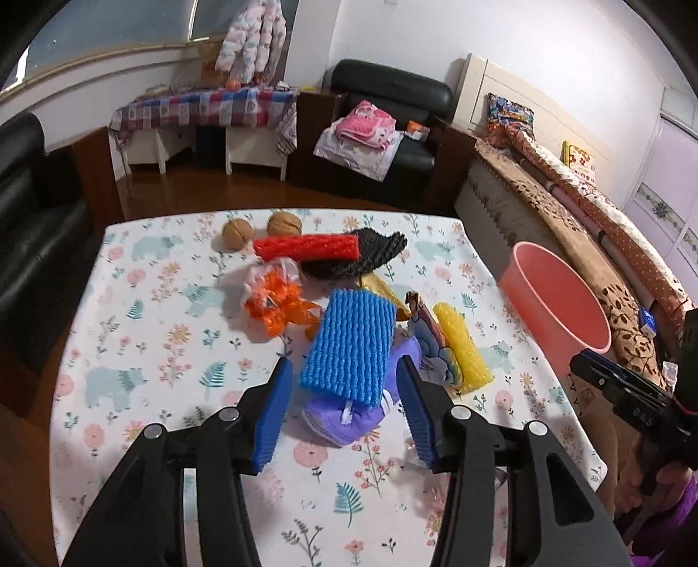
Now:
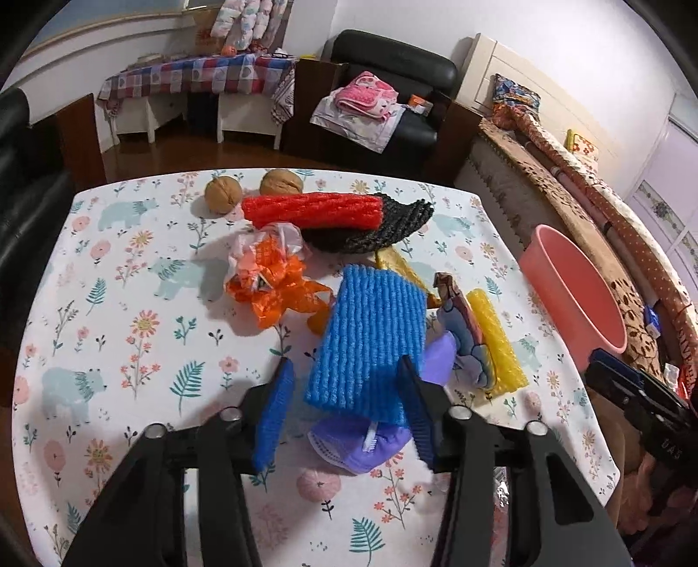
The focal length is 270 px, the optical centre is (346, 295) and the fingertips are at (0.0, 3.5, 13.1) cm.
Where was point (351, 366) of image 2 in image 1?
[333, 360]
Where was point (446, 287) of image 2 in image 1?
[415, 303]
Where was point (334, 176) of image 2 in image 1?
[328, 214]
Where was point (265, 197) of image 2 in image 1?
[270, 239]
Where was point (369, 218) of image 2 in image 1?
[349, 252]
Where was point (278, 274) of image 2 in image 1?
[281, 296]
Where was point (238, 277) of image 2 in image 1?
[252, 298]
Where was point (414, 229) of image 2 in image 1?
[390, 257]
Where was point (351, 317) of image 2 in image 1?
[333, 327]
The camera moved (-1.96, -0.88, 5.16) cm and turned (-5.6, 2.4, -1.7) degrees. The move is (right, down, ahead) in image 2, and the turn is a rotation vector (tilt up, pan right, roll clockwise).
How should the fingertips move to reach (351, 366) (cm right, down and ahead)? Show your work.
Match in image 1: (333, 360)
Lens distortion: small
Corrected for the turn = (333, 360) rotated by (5.6, -2.4, 1.7) degrees = (320, 332)
Disparity in y = 332 − 366 = -34 px
Pixels from centre = 332 − 295 = 37 px
Depth = (focal length × move down − pixels from centre × move ahead) / disparity = (270 × (-0.88) − 37 × 5.16) / (-34) = (-237.6 − 190.92) / (-34) = -428.52 / (-34) = 12.6 cm
Right of the camera = (x − centre x) × depth / focal length = (351 − 346) × 12.6 / 270 = 0.2 cm
Down from the camera = (y − centre y) × depth / focal length = (366 − 295) × 12.6 / 270 = 3.3 cm
From the fingertips = (right, down, depth) − fingertips = (0.2, 3.3, 12.6) − (0.0, 3.5, 13.1) = (0.2, -0.2, -0.5) cm
Between the fingers? yes
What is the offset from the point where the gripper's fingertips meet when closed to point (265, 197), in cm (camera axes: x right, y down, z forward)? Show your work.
Match in image 1: (270, 239)
Lens distortion: too large to triangulate
Depth ≈ 15.0 cm
Right of the camera ≈ -4.9 cm
Down from the camera ≈ -5.9 cm
From the fingertips = (right, down, depth) − fingertips = (-4.9, -5.9, 15.0) − (0.0, 3.5, 13.1) = (-4.9, -9.4, 1.9) cm
Between the fingers? no
